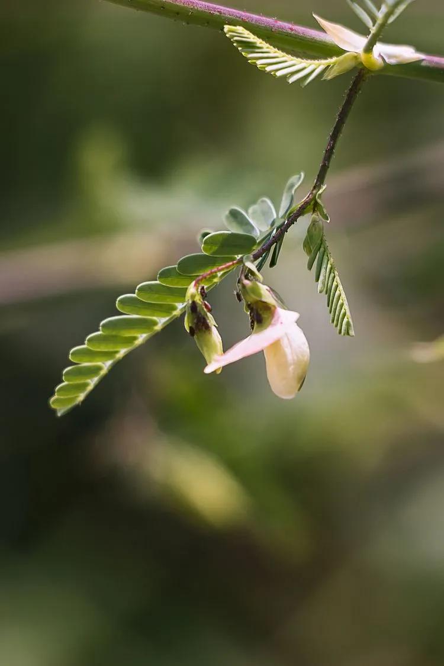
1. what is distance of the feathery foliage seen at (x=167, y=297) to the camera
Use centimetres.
19.5 cm
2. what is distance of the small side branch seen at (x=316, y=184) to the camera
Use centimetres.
18.5 cm
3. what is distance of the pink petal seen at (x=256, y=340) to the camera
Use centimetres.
17.6 cm
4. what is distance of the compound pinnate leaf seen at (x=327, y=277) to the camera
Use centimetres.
18.6 cm
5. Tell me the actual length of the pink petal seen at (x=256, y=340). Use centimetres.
1.8 cm
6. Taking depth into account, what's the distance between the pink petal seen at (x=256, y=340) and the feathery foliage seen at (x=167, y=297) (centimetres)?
2.6 cm
